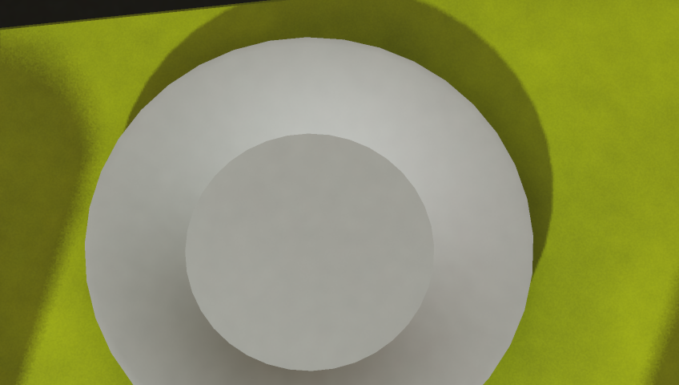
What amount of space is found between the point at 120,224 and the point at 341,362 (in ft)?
0.331

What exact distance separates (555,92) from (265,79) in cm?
11.9

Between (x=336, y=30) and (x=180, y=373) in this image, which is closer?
(x=180, y=373)

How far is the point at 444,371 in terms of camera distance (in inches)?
21.99

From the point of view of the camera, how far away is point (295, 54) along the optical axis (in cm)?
60.2

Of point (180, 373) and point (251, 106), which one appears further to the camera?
point (251, 106)

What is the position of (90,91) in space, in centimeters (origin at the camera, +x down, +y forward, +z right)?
(-4.1, 61.1, -10.3)

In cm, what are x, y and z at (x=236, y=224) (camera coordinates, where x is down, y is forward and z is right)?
(1.3, 58.7, -4.1)

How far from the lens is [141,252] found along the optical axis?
0.576 metres

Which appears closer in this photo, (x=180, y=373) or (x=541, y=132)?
(x=180, y=373)

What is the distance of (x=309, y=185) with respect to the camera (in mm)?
593

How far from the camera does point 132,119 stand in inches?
23.90

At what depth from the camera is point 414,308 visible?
1.889 ft

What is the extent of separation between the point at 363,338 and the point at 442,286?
37mm

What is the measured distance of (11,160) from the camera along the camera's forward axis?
601 millimetres

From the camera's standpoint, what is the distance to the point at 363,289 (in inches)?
22.77

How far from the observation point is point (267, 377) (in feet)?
1.849

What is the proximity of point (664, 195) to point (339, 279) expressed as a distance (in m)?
0.136

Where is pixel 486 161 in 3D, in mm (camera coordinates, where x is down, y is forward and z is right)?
(-12, 587, 58)

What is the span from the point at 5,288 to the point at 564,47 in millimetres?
248

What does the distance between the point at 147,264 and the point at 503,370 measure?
0.469 feet
